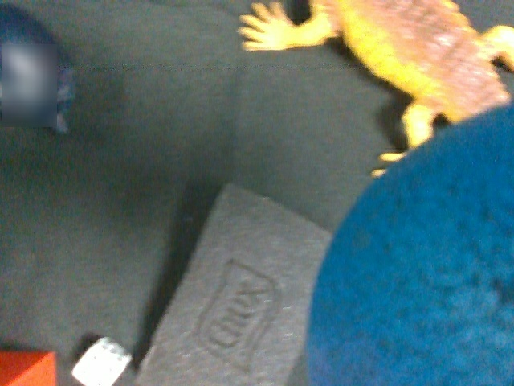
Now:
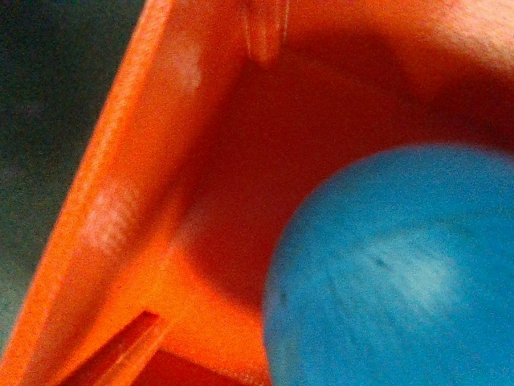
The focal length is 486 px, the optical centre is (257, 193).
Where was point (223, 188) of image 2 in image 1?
out of view
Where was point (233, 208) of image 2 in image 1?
out of view
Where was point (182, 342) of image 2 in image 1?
out of view
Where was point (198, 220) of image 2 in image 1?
out of view
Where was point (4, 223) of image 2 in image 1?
out of view
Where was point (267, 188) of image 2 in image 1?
out of view
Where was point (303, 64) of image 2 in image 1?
out of view
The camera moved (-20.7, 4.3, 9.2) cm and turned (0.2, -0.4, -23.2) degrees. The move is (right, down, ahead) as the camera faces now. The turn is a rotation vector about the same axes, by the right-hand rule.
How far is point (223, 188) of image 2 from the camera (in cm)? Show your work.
Same point in image 1: out of view, so can't triangulate
Depth by eye ≈ 13.9 cm
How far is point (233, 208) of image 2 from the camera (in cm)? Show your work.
Same point in image 1: out of view, so can't triangulate
Depth by eye ≈ 13.9 cm
